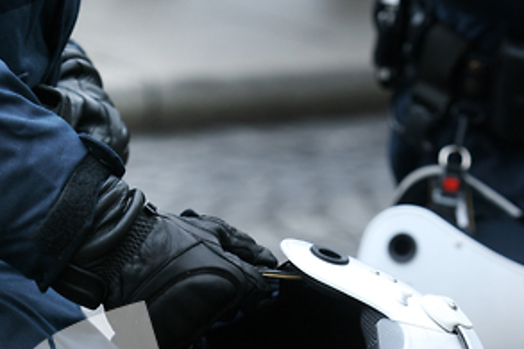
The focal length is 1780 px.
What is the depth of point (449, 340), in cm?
149.2
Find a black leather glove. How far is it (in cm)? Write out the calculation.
Pixel: (165, 267)
Edge pixels: (79, 246), (269, 294)
Apparent span = sqrt((269 - 79)**2 + (294 - 246)**2) = 196 px
Real span ~ 15.9 cm
Depth = focal length * real span / apparent span = 1780 * 15.9 / 196 = 144.4 cm
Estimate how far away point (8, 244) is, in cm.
143.1
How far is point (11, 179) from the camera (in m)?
1.412
